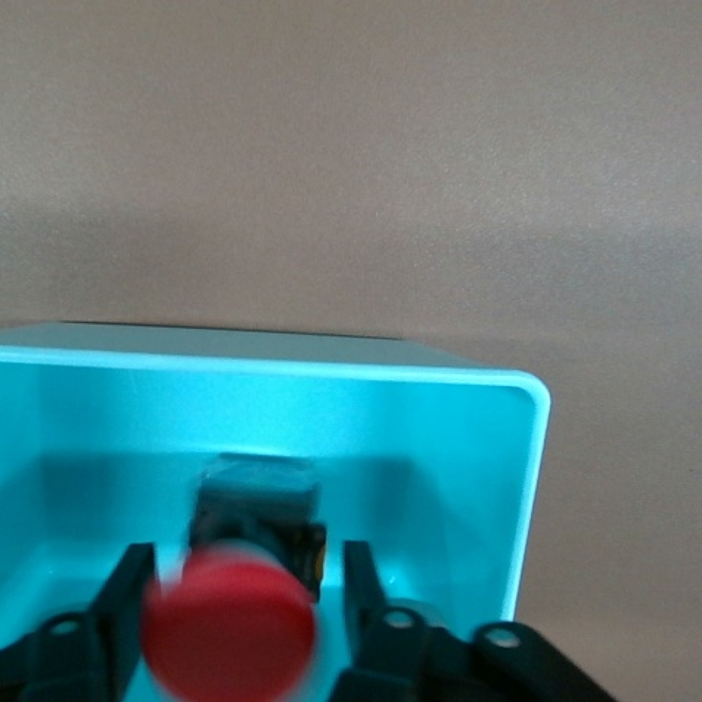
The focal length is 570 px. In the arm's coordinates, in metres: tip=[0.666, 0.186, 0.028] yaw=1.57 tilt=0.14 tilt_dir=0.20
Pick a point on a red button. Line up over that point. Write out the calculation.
Red button: at (230, 632)
Going straight down, the gripper lands at: (249, 571)
Gap right in the picture ~ -0.002 m
Gap up in the picture ~ 0.012 m, ignoring height (the point only appears below the landing spot because of the viewpoint)
Picture right, in the arm's axes = (cos(yaw), sin(yaw)) = (cos(1.57), sin(1.57)) = (0.001, 1.000)
Picture up, in the arm's axes = (-sin(yaw), cos(yaw)) = (-1.000, 0.001)
Move = gap right * picture right + gap up * picture up = -0.002 * (0.001, 1.000) + 0.012 * (-1.000, 0.001) = (-0.012, -0.002) m
Target = tip + move = (0.666, 0.186) + (-0.012, -0.002) = (0.654, 0.184) m
Distance to move = sqrt((-0.012)**2 + (-0.002)**2) = 0.012 m
Lined up to begin with (within 0.02 m)? 0.012 < 0.02, so yes
